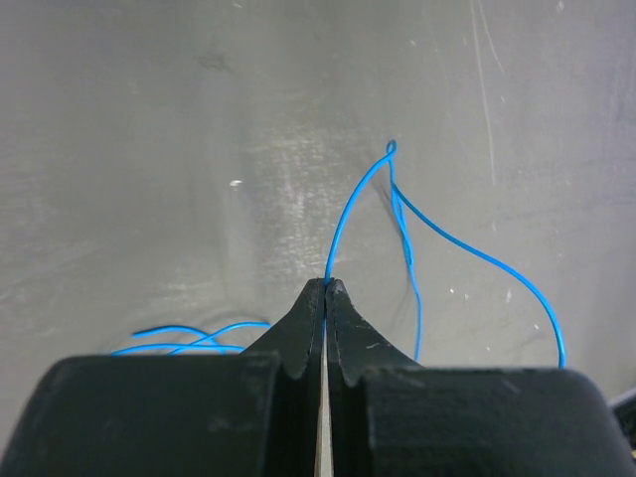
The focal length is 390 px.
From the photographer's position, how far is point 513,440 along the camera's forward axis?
29 millimetres

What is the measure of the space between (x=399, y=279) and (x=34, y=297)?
7.60 inches

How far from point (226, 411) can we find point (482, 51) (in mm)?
258

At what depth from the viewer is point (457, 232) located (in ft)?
0.852

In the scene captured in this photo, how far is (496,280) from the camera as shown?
0.949ft

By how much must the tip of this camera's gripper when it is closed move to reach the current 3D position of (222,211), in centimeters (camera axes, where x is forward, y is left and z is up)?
(4.1, 5.0, 3.3)

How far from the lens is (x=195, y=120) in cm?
17.5

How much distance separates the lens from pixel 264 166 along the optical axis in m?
0.194

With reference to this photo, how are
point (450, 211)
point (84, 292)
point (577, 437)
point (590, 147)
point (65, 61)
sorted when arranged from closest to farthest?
point (577, 437) < point (65, 61) < point (84, 292) < point (450, 211) < point (590, 147)

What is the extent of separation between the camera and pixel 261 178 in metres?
0.194

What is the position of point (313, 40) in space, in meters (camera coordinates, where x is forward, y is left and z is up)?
(0.187, 0.005, 0.097)

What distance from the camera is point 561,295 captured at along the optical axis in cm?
33.0

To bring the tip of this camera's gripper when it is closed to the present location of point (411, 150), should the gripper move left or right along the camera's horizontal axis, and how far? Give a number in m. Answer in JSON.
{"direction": "right", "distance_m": 0.051}

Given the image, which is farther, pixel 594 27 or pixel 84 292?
pixel 594 27

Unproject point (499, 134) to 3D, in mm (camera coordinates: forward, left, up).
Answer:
(253, -116, 69)

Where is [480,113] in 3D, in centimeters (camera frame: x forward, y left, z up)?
(24.2, -9.9, 7.9)

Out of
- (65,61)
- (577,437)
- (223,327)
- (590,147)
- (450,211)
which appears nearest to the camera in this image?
(577,437)

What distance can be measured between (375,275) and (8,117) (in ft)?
0.629

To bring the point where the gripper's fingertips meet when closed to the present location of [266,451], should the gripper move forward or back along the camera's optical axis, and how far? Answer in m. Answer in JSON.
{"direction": "back", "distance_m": 0.113}

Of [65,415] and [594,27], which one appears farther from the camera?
[594,27]

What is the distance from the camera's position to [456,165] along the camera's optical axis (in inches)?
9.63

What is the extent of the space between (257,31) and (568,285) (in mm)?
317

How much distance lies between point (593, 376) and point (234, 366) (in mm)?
472

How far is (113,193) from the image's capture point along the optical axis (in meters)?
0.168

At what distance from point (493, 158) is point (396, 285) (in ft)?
0.350

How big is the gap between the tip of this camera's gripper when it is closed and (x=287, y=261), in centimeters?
6.7

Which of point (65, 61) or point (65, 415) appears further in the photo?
point (65, 61)
